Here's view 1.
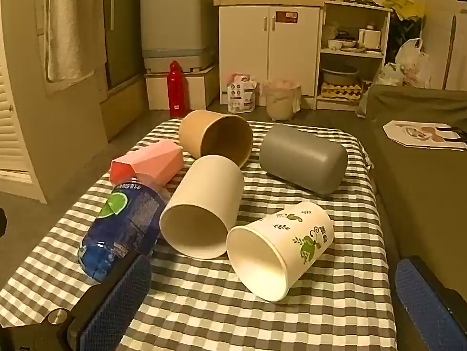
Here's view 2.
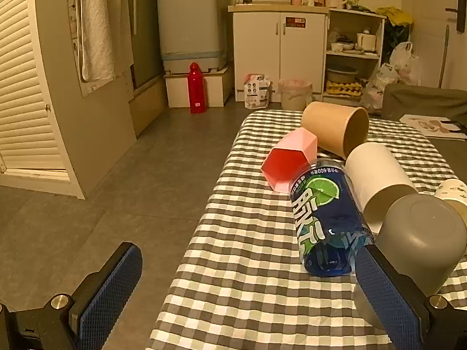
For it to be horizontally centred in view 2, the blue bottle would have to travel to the left.
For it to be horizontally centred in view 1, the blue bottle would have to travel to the right.
